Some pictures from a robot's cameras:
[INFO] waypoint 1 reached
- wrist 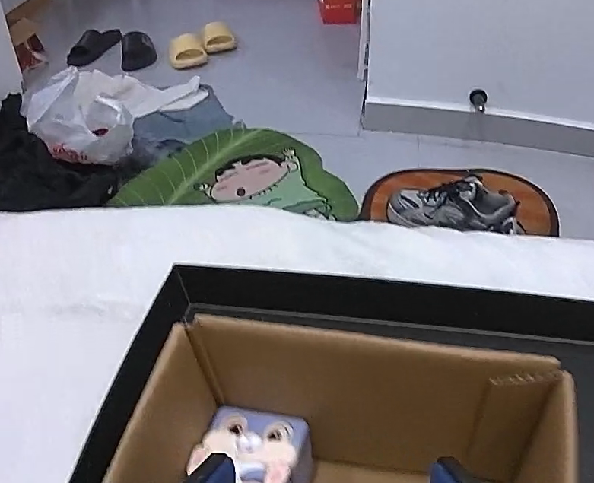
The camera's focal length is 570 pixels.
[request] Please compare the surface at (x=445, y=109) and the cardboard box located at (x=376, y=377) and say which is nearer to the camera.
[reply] cardboard box located at (x=376, y=377)
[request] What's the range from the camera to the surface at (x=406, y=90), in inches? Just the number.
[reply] 52.5
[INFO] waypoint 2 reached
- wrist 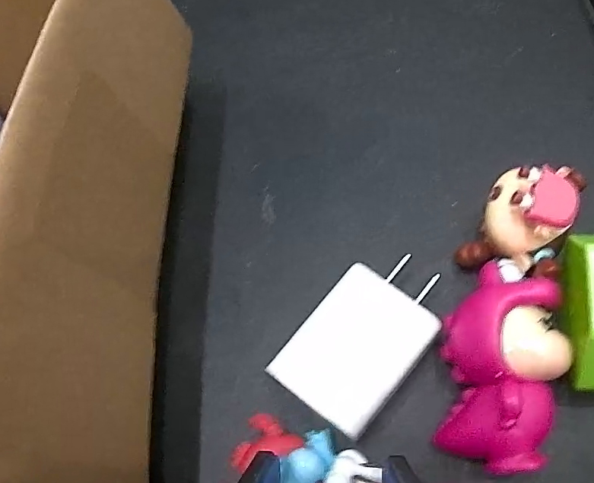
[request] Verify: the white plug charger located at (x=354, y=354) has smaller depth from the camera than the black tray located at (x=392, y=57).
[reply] yes
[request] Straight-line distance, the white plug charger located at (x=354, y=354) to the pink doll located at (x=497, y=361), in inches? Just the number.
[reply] 1.8
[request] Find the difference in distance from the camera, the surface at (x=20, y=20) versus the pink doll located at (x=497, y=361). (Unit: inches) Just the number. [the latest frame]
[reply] 2.1
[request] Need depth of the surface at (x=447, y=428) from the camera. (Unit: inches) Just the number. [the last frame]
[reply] 6.8
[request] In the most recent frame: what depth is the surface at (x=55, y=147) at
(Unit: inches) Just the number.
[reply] 5.6
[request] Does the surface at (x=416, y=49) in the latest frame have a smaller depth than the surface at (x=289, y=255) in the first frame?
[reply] yes
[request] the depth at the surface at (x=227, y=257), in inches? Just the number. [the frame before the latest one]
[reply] 15.5
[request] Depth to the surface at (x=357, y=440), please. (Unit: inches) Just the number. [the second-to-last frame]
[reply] 9.6
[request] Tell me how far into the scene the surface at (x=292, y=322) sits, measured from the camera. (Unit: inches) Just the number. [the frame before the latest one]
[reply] 13.8
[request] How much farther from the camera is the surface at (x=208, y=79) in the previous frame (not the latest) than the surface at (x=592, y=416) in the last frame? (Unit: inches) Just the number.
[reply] 57.9
